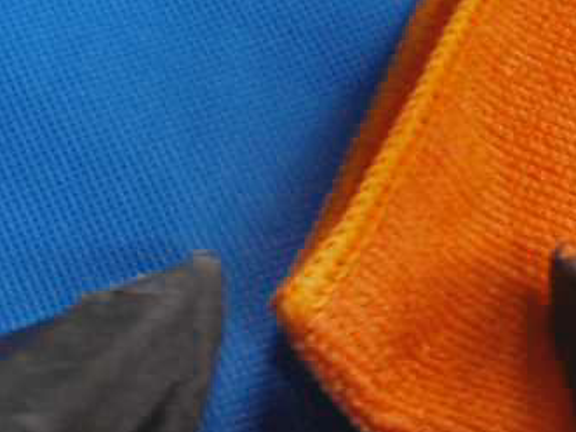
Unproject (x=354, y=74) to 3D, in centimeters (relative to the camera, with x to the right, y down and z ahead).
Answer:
(1.1, -2.4, 18.4)

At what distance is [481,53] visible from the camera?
0.179m

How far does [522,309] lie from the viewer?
6.42 inches

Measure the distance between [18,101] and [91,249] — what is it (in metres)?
0.030

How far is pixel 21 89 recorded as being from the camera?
18.7 cm

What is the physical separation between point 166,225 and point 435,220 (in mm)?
43

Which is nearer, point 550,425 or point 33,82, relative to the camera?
point 550,425

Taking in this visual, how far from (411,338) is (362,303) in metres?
0.010

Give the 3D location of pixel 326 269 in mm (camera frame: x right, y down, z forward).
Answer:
(6, 8, 169)

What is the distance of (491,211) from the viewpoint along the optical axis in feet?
0.553

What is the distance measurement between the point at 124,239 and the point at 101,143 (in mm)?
17

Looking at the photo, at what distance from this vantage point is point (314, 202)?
0.175 meters

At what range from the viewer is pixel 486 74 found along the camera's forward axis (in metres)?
0.178

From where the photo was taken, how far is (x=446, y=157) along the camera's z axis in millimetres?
169

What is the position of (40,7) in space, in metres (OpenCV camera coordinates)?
(-0.042, -0.036, 0.192)

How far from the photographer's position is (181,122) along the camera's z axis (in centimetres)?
18.3

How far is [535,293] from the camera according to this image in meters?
0.165

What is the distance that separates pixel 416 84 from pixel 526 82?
0.063 ft

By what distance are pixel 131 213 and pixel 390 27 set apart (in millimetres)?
53
